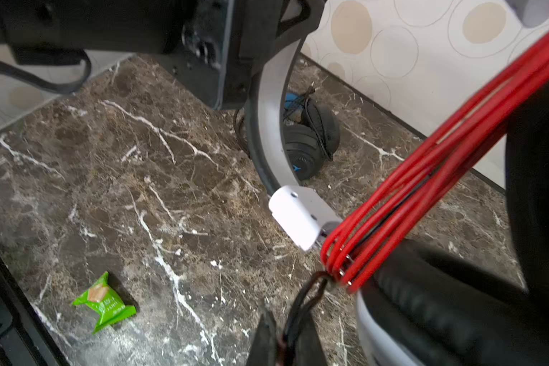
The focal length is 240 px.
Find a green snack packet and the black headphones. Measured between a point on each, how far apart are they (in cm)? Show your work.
Green snack packet: pixel (101, 299), depth ≈ 34.4 cm
Black headphones: pixel (312, 125), depth ≈ 42.6 cm
Difference across the image ≈ 39.8 cm
Depth difference = 42.6 - 34.4 = 8.2 cm
Total distance = sqrt(difference across the image^2 + depth difference^2) = sqrt(39.8^2 + 8.2^2) = 40.6 cm
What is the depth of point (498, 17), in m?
0.380
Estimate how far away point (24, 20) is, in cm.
6.1
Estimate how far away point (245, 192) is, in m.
0.463
